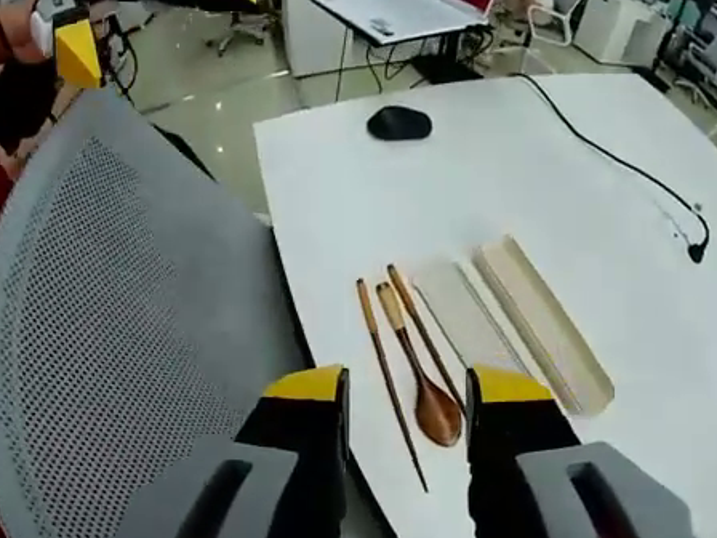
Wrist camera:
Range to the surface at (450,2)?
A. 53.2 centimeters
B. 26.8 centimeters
A. 53.2 centimeters
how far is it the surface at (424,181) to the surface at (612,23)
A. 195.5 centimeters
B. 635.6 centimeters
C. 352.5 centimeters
C. 352.5 centimeters
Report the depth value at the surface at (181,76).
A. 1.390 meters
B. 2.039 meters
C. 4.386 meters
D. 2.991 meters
B. 2.039 meters
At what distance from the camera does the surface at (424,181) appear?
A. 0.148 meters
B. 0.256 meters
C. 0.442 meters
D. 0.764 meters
C. 0.442 meters
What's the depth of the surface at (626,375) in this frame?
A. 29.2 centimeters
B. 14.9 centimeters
A. 29.2 centimeters
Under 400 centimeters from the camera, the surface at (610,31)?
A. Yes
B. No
A. Yes
